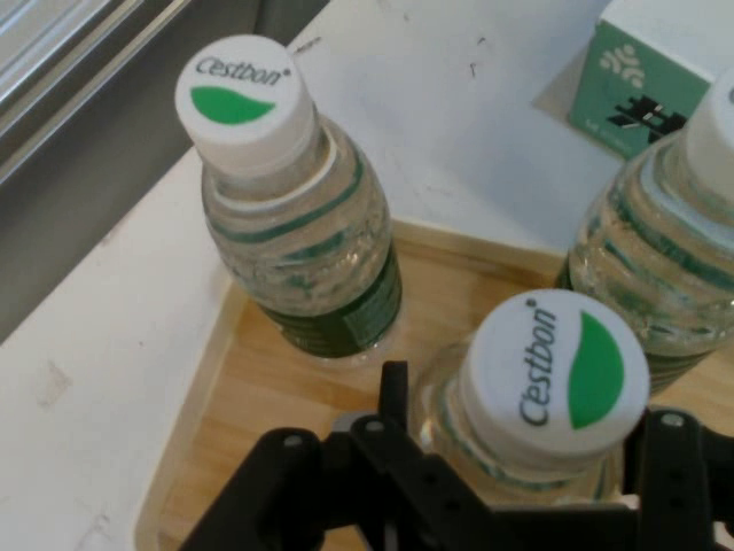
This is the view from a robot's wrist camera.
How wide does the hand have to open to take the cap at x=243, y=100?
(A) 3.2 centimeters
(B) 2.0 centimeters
(A) 3.2 centimeters
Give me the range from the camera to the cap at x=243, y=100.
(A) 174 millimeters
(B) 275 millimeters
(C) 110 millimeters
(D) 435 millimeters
(A) 174 millimeters
